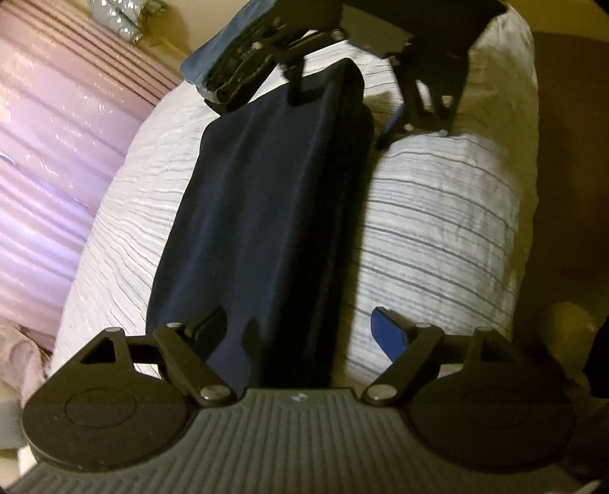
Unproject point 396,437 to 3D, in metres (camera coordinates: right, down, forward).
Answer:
(0.019, 0.039, 0.046)

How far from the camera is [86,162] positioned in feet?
4.151

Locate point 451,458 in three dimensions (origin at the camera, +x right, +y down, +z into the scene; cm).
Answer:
(2.9, 4.1, 3.8)

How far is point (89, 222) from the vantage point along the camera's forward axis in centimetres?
133.3

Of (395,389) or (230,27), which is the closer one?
(395,389)

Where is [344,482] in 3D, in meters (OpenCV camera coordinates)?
(0.008, 0.042, 0.037)

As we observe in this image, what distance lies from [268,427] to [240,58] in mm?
584

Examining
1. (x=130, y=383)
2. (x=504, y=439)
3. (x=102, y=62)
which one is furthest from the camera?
(x=102, y=62)

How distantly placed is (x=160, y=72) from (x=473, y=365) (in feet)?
6.749

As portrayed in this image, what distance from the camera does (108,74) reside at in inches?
48.04

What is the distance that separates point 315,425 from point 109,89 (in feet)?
6.478

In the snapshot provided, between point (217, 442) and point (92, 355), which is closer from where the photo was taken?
point (217, 442)

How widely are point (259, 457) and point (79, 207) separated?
1.804 m

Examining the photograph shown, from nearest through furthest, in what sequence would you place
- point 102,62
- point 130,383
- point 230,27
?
point 130,383, point 230,27, point 102,62

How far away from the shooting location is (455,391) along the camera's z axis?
56mm

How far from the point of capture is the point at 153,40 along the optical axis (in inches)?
55.47

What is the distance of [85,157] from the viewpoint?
1256 mm

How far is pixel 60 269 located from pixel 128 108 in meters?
1.065

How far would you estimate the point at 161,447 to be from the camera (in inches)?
1.64

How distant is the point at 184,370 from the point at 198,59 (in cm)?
68.9

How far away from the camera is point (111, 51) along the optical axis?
118.2cm

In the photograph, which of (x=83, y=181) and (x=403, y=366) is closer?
(x=403, y=366)

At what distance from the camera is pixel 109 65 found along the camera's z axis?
120.6 centimetres
